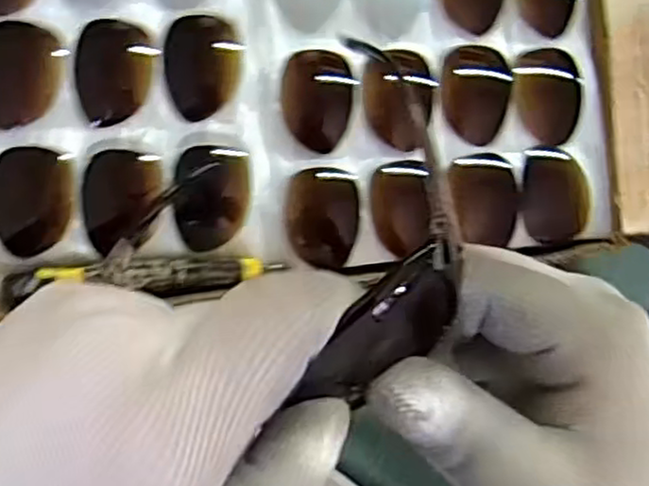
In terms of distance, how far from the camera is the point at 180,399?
0.484ft

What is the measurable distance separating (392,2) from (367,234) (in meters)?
0.14

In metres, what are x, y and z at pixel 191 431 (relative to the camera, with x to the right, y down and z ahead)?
(-0.028, 0.039, 0.146)

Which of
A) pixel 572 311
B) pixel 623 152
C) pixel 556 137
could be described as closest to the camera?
pixel 572 311

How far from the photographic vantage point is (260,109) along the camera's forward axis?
411 mm

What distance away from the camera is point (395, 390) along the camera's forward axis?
19.5 centimetres

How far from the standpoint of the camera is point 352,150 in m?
0.42

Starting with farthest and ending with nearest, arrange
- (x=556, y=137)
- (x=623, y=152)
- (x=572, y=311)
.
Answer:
(x=623, y=152)
(x=556, y=137)
(x=572, y=311)

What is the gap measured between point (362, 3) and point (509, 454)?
0.981 feet

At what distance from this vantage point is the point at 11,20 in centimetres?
37.3

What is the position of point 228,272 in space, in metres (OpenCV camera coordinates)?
(-0.056, 0.016, 0.406)

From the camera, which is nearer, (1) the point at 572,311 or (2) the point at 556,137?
(1) the point at 572,311

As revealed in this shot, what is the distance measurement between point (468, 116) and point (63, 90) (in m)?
0.26

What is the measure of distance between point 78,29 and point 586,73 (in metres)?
0.31

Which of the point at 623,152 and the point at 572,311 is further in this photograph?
the point at 623,152

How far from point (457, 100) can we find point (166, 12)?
0.20 m

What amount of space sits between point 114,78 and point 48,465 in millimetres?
322

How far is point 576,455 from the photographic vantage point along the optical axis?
0.667ft

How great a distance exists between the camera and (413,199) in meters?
0.47

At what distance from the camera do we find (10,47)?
378 mm

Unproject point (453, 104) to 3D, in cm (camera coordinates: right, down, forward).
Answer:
(8.7, -9.5, 47.7)

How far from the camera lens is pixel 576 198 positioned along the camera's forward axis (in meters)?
0.45
